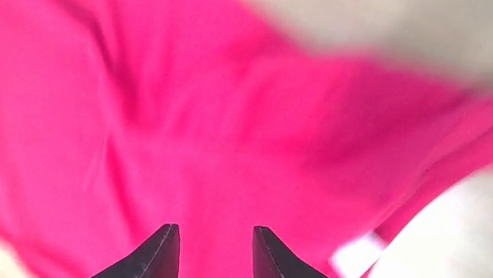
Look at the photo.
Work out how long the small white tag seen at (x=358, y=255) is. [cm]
~3.3 cm

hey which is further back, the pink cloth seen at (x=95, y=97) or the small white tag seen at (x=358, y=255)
the pink cloth

